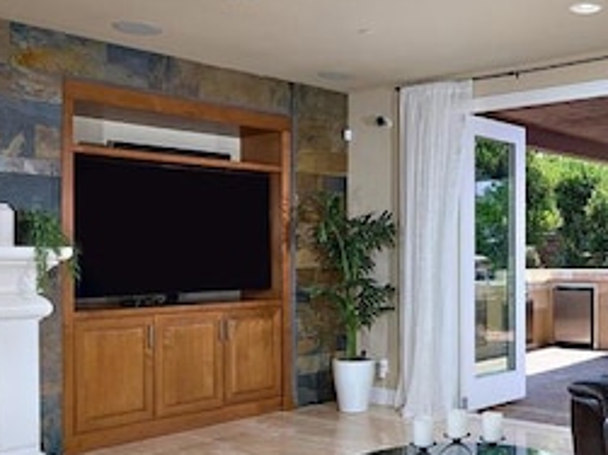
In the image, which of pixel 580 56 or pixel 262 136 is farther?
pixel 262 136

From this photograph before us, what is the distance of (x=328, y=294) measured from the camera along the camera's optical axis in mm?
6744

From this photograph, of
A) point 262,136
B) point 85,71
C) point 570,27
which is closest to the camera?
point 570,27

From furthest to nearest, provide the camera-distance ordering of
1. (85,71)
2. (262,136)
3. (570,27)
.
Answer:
(262,136), (85,71), (570,27)

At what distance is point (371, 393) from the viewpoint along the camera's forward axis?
6738 millimetres

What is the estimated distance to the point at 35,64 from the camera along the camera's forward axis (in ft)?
18.2

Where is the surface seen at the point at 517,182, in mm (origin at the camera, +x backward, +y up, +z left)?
(-6838, 392, -1824)

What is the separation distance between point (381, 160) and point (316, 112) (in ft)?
2.19

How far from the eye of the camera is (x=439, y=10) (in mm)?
4599

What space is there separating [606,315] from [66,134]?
22.2 ft

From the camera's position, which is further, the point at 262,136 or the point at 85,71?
the point at 262,136

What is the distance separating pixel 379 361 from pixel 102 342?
215cm

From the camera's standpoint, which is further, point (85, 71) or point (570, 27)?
point (85, 71)

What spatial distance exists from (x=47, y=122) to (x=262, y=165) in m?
1.69

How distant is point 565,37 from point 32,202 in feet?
11.3

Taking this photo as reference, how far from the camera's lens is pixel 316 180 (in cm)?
695

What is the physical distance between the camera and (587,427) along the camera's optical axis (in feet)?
13.5

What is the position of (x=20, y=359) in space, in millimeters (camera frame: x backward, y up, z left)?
(-5315, -790, 1612)

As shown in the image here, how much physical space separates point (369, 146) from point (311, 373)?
1.95 meters

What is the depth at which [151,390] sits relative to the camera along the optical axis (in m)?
5.96

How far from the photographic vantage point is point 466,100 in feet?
20.0

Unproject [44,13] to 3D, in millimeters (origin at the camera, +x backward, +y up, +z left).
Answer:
(-5195, 1216, 1416)

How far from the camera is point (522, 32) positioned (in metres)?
4.92
